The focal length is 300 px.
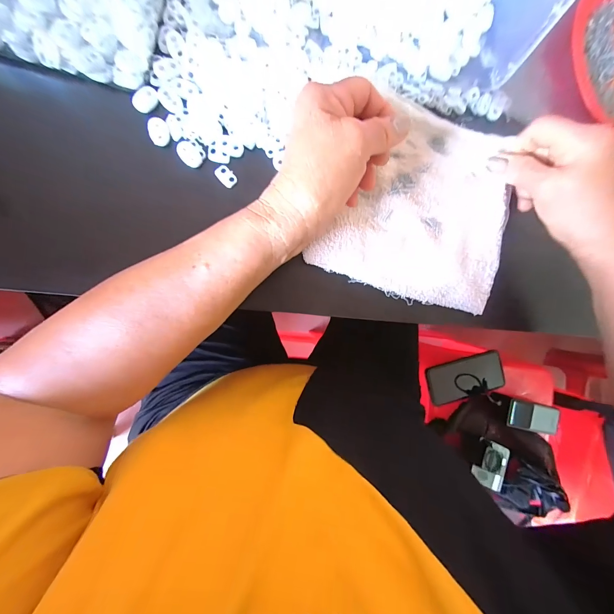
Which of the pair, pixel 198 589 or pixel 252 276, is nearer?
pixel 198 589

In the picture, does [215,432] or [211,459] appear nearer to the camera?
[211,459]

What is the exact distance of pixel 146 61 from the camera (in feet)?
0.83

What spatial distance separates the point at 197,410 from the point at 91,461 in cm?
8.2

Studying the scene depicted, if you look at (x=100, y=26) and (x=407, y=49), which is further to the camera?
(x=407, y=49)

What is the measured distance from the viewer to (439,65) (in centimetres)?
29.0

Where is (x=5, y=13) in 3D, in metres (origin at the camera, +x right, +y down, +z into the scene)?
(-0.229, -0.223, 0.225)

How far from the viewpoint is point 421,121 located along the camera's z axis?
28.5 cm

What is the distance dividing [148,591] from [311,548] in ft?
0.25

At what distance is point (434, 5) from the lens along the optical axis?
0.29 meters

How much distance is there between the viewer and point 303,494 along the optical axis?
0.18m

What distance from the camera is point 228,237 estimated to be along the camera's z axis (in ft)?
0.64

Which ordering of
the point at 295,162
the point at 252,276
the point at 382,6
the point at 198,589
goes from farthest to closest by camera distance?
the point at 382,6 > the point at 252,276 > the point at 295,162 > the point at 198,589

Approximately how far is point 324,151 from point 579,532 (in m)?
0.33

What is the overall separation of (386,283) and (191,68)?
257 millimetres

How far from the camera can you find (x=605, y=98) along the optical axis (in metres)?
0.34

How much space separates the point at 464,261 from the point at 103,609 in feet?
1.08

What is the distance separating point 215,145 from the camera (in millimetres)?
265

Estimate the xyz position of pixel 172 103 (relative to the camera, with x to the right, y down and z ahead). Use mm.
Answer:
(-117, -177, 258)

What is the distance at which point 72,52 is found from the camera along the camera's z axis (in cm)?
23.7

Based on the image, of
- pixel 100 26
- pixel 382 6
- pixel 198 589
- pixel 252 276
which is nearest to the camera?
pixel 198 589

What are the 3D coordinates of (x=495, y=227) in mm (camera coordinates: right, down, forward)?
(184, -78, 290)

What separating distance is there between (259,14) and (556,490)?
0.82m
